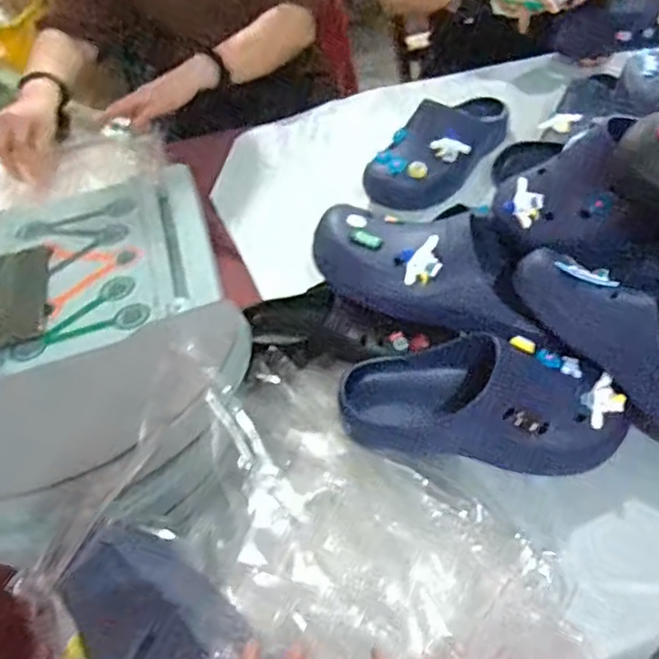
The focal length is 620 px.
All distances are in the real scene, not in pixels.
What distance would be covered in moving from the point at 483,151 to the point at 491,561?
0.597 meters

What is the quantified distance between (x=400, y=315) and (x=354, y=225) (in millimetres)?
110

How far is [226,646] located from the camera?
46.2 cm

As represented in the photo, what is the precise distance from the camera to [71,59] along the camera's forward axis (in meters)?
1.176

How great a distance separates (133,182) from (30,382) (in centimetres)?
39.0

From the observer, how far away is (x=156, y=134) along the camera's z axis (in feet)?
3.454

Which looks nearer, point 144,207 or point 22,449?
point 22,449

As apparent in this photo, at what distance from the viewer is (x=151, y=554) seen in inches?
19.93

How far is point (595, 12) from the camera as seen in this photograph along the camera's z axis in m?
0.980

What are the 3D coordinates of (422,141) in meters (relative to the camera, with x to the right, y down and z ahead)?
(0.137, -0.263, 0.866)

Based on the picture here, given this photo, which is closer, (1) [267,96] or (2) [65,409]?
(2) [65,409]

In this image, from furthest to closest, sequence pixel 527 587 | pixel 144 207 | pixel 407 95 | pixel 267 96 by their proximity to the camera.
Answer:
pixel 267 96, pixel 407 95, pixel 144 207, pixel 527 587

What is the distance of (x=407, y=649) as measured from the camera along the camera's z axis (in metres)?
0.488

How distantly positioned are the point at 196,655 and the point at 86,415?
29.6 centimetres

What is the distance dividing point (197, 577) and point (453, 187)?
59.7 cm

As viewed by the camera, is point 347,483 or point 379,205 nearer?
point 347,483

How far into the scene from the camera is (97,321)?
0.741 metres

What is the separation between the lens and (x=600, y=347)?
0.568m

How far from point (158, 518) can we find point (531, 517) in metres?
0.332

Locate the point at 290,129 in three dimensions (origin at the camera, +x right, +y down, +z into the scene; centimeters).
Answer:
(-5.0, -32.6, 105.9)

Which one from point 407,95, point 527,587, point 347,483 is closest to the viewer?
point 527,587

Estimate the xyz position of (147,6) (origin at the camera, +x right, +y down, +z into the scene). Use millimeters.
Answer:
(-313, -589, 1244)

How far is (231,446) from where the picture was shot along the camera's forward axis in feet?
1.999
